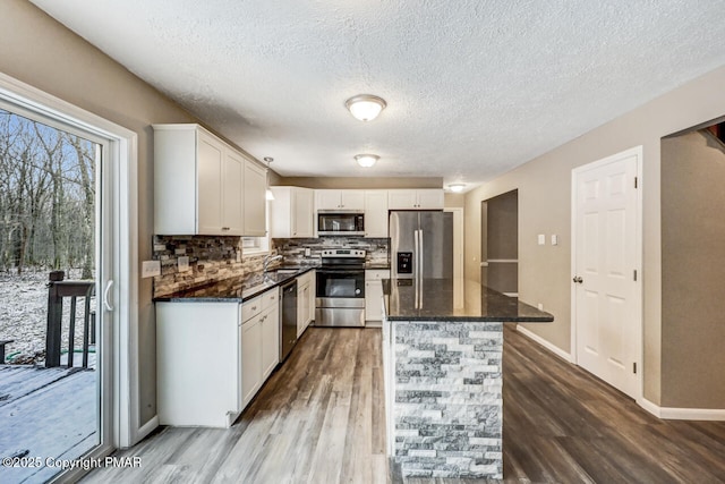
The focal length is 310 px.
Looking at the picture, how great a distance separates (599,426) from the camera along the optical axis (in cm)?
217

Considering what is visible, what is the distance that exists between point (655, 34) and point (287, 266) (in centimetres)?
448

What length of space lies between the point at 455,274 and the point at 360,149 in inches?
180

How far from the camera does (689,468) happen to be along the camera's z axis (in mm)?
1773

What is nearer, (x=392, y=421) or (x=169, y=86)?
(x=392, y=421)

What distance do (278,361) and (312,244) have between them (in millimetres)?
2459

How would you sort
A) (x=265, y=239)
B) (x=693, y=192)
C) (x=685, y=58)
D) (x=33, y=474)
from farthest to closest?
1. (x=265, y=239)
2. (x=693, y=192)
3. (x=685, y=58)
4. (x=33, y=474)

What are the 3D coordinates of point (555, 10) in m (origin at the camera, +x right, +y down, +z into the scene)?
(0.91, -1.09, 1.45)

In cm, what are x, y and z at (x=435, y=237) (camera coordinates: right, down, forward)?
(112, -7, 472)

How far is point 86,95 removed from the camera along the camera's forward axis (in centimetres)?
167

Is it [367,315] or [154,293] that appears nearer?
[154,293]

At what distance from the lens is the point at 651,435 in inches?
81.6

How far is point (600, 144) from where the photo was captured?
2.90 meters

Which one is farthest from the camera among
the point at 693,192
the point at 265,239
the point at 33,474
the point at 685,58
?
the point at 265,239

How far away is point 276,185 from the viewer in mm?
5004

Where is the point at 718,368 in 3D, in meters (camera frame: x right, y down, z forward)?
(2.62, 0.93, 2.26)

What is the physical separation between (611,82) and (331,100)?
6.44 ft

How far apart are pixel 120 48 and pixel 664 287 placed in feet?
12.8

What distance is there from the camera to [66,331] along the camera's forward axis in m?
1.69

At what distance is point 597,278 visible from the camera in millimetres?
2961

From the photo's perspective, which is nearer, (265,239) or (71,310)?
(71,310)

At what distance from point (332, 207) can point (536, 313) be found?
12.5 ft

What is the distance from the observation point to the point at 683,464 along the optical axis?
5.93 feet
